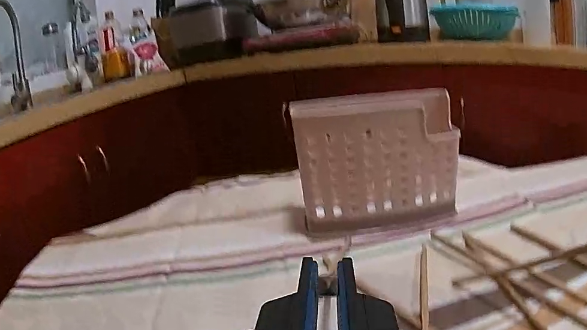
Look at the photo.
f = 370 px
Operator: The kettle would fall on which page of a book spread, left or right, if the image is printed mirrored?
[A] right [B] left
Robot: B
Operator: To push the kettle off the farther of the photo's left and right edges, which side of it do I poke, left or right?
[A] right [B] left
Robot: A
